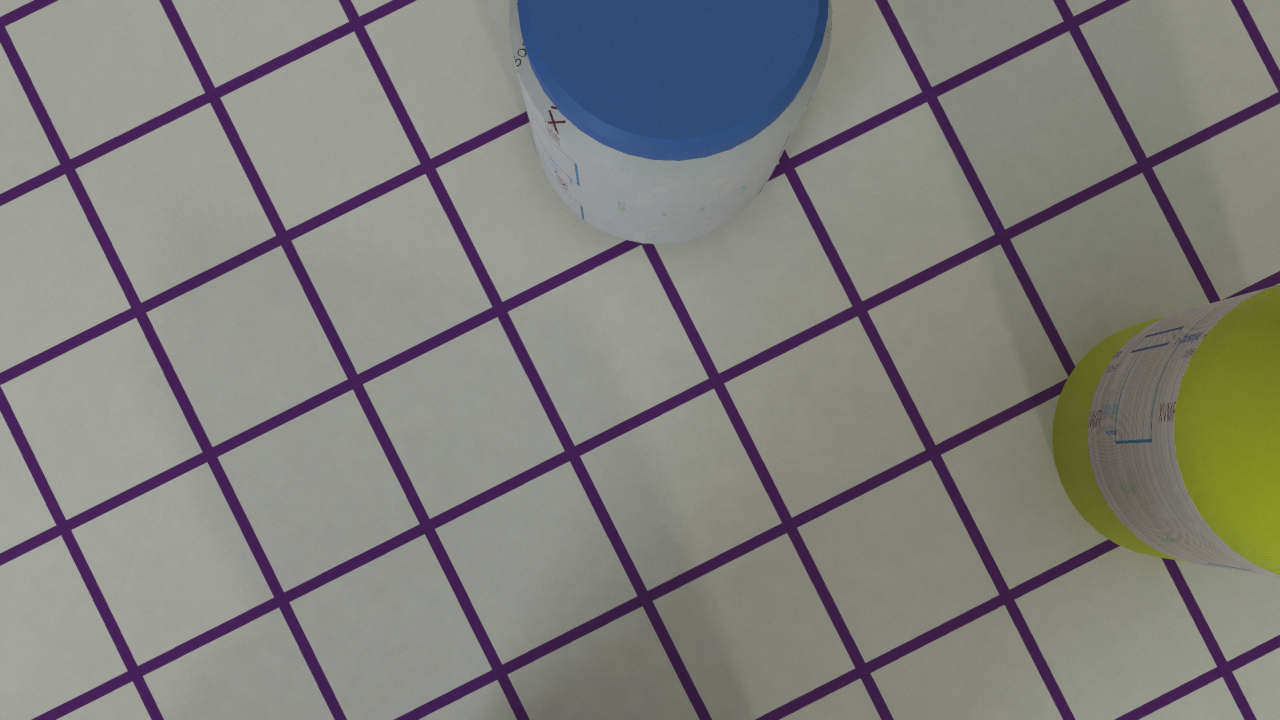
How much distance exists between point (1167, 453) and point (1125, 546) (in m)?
0.107

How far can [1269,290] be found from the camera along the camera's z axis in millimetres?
405

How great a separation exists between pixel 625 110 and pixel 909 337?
6.47 inches

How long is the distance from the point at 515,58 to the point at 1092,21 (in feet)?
0.625

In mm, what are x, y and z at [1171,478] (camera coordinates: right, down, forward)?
(106, 24, 418)

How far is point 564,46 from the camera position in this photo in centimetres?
38.4

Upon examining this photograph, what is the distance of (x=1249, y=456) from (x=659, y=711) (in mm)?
192

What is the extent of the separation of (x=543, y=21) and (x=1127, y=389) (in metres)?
0.158

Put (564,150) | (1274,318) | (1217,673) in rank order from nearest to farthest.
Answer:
(1274,318), (564,150), (1217,673)

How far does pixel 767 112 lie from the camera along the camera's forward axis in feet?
1.263

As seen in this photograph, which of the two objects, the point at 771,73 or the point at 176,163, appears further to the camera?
the point at 176,163

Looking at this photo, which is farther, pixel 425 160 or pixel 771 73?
pixel 425 160

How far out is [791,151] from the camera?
1.734 feet

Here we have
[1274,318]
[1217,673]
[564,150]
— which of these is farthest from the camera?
[1217,673]

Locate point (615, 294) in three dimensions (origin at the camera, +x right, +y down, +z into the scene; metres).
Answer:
(-0.006, -0.016, 0.526)

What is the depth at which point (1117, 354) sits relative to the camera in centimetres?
48.4

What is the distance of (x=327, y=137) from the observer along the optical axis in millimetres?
528

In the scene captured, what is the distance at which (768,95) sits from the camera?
0.384 metres

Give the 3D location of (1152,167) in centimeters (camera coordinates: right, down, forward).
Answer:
(13.0, -4.9, 52.9)

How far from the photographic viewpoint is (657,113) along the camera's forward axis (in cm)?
38.4

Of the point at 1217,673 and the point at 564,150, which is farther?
the point at 1217,673

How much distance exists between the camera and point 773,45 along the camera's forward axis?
38.5 centimetres

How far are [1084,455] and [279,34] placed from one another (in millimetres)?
225
